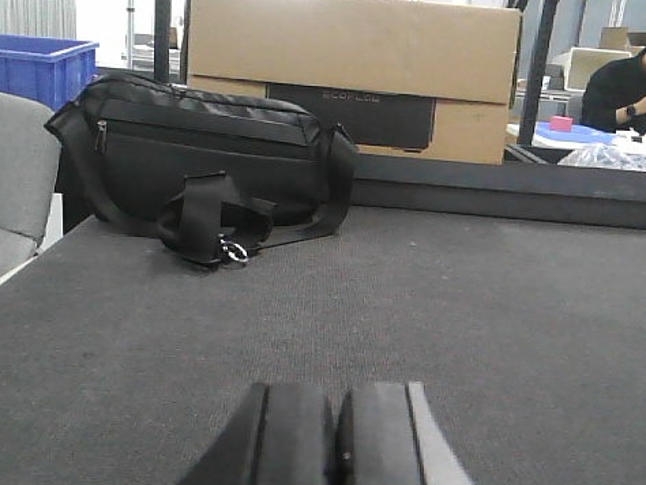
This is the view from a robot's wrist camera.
Find out if the spot at pixel (541, 232) is farther than 200 centimetres from the camera
(yes/no)
No
Find out if the spot at pixel (89, 337) is farther than 100 centimetres from the camera
(yes/no)
No
Find out if the spot at pixel (60, 70) is farther than 340 centimetres from the camera
(yes/no)
No
